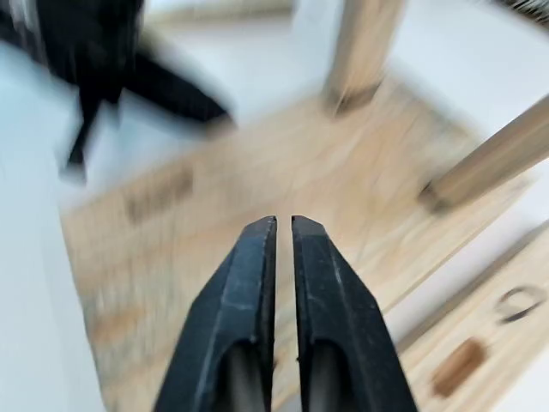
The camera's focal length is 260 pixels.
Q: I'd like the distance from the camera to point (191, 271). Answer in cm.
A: Roughly 15.1 cm from the viewpoint.
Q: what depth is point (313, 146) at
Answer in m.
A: It's about 0.195 m away.
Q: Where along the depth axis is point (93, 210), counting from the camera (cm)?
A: Looks like 16.6 cm.
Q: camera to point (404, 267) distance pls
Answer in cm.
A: Approximately 14.9 cm.
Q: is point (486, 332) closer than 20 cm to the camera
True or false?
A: true
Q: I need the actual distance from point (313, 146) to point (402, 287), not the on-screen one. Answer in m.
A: 0.113 m
